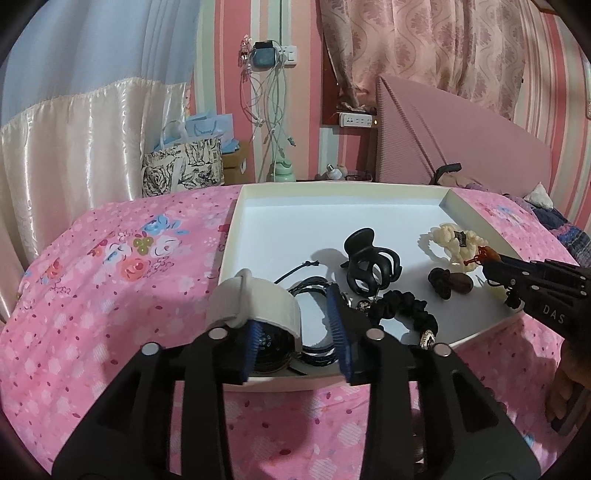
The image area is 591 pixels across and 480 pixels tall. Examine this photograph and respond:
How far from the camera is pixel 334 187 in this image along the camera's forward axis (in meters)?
0.303

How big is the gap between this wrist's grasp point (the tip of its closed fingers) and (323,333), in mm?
50

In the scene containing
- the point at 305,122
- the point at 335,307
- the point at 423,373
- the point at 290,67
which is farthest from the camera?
the point at 305,122

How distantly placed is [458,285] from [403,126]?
0.857 meters

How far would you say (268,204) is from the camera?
30.1 cm

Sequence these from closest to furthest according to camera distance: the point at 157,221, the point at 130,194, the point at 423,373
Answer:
the point at 423,373
the point at 157,221
the point at 130,194

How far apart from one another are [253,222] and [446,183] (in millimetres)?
971

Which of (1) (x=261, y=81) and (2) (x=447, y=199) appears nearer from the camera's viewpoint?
(2) (x=447, y=199)

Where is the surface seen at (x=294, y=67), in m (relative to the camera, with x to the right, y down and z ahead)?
(-0.003, -0.680, 0.740)

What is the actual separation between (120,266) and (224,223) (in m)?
0.136

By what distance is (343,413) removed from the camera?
0.108m

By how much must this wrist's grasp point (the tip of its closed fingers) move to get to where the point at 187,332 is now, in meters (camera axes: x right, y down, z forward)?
(-0.084, 0.040, 0.021)

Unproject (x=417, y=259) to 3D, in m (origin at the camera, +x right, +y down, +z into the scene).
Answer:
(0.133, 0.025, 0.225)

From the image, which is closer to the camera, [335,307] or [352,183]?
[335,307]

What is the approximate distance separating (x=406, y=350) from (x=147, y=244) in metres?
0.262

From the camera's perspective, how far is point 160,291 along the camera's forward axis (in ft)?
0.587

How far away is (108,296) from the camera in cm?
16.1

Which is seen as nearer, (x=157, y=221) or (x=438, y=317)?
(x=438, y=317)

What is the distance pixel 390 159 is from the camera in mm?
862

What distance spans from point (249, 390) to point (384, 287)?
0.418ft

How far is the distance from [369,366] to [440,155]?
112.6cm

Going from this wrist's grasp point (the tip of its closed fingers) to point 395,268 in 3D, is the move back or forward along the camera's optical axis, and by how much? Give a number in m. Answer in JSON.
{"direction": "forward", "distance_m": 0.047}

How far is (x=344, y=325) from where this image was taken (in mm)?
85

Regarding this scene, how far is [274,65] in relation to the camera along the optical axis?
0.719 m

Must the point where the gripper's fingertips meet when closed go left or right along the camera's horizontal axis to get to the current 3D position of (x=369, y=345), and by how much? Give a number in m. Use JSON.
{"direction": "right", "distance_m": 0.027}

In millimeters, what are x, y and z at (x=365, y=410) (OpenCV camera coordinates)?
(44, 110, 108)

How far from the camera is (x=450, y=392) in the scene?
0.143 feet
